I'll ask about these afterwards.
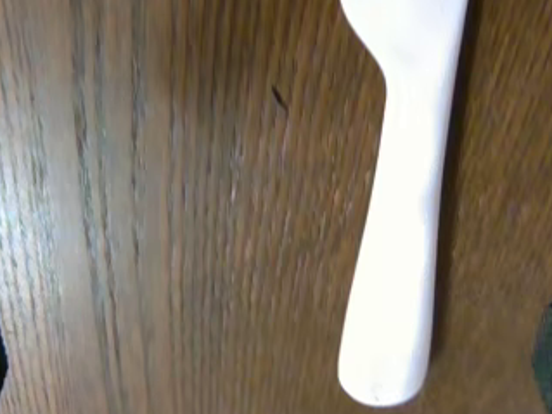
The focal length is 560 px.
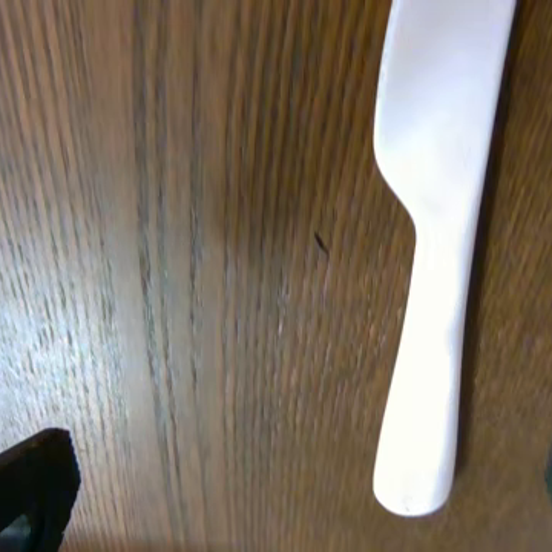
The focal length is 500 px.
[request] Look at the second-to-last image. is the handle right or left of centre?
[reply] right
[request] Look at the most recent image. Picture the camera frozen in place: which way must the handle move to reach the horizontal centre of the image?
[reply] left
